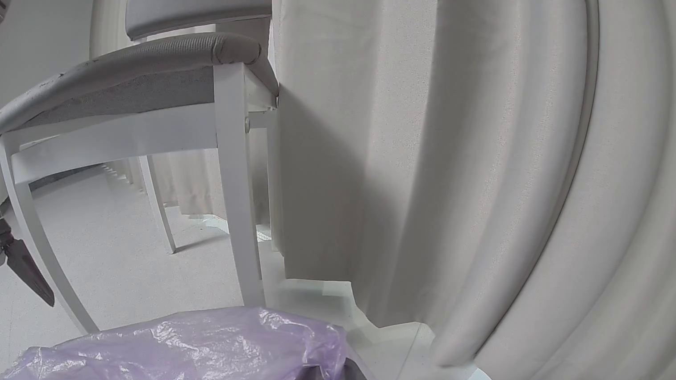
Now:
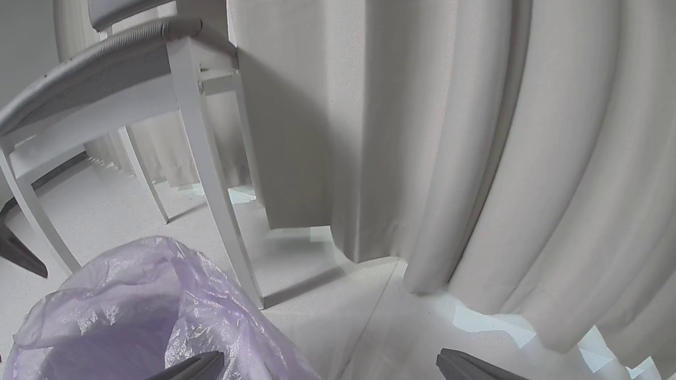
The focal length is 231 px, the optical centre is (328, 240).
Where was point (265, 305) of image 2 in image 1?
hidden
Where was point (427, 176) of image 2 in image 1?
[470, 247]
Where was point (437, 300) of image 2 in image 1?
[461, 372]
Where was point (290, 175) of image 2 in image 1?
[317, 225]
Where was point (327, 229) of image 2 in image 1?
[347, 285]
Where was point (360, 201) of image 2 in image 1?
[395, 265]
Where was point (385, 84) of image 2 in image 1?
[441, 147]
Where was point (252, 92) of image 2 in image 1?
[289, 134]
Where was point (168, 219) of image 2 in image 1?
[175, 249]
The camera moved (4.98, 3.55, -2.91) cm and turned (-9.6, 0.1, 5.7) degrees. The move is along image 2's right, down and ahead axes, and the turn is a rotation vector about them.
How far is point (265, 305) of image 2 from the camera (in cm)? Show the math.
Match in image 1: hidden, so can't triangulate
Depth ≈ 43.3 cm
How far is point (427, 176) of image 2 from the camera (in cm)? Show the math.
Match in image 1: (470, 247)
Lens distortion: too large to triangulate
Depth ≈ 31.6 cm
